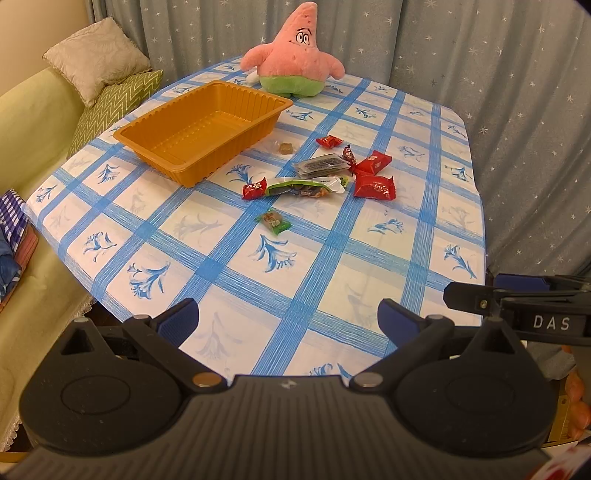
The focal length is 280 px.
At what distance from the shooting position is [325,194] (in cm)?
39.5

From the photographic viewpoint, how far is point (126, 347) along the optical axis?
0.08 metres

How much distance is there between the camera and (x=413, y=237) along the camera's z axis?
36.4cm

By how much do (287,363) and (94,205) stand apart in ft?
1.26

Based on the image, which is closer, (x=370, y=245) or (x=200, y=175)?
(x=370, y=245)

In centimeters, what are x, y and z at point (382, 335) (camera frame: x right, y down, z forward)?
(10.3, 11.1, 27.5)

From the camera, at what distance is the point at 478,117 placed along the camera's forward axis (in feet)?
2.27

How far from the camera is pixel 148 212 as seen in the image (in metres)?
0.37

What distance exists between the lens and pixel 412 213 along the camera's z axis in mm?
394

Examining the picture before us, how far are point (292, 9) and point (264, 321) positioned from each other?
3.077 feet

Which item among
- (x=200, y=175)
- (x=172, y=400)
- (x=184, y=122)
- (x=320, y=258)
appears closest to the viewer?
(x=172, y=400)

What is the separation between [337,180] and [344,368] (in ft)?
0.83

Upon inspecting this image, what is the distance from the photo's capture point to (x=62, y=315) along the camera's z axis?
2.403 feet

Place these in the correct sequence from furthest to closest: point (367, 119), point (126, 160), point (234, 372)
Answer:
point (367, 119) → point (126, 160) → point (234, 372)

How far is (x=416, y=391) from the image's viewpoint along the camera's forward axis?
5.1 cm

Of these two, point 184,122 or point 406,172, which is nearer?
point 406,172

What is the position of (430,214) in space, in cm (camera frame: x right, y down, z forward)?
(22.4, -3.1, 39.6)

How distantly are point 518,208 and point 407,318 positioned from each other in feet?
3.65

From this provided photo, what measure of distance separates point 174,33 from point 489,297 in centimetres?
142.8

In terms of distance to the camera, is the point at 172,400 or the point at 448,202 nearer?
the point at 172,400

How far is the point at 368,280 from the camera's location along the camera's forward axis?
12.54 inches

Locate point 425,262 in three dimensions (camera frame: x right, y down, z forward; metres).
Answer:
(0.184, 0.039, 0.338)

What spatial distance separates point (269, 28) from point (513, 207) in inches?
45.22
